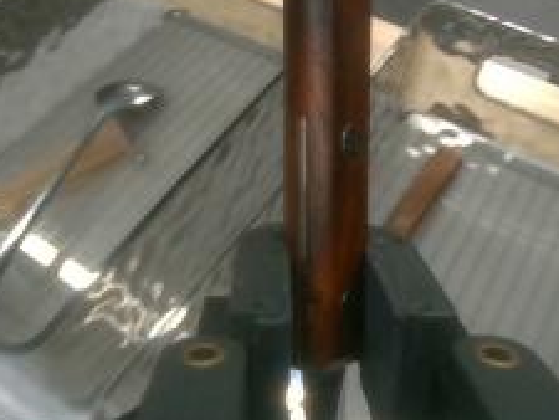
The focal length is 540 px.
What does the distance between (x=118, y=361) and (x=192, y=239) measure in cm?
6.2

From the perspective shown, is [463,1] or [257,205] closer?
[257,205]

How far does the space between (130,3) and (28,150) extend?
0.398 feet

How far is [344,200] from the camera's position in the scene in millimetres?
87

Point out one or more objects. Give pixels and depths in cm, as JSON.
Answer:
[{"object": "wooden-handled knife", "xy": [326, 132], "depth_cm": 8.4}]

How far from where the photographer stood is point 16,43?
29.7 cm

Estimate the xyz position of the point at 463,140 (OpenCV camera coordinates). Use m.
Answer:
(0.111, -0.042, 0.331)

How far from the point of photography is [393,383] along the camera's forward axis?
0.074 m

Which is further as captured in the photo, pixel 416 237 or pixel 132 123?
pixel 132 123

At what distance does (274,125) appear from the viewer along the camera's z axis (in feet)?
0.886

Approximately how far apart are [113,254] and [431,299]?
0.469 feet

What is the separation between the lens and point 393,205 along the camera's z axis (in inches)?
11.84

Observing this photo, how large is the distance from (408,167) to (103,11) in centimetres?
21.3

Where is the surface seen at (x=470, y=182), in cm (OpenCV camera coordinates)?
(11.0, -1.5, 31.2)

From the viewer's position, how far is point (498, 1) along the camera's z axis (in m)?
1.570

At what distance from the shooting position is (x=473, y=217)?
0.980ft

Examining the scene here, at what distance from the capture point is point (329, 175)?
8.5 centimetres

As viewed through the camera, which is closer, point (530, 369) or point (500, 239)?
point (530, 369)
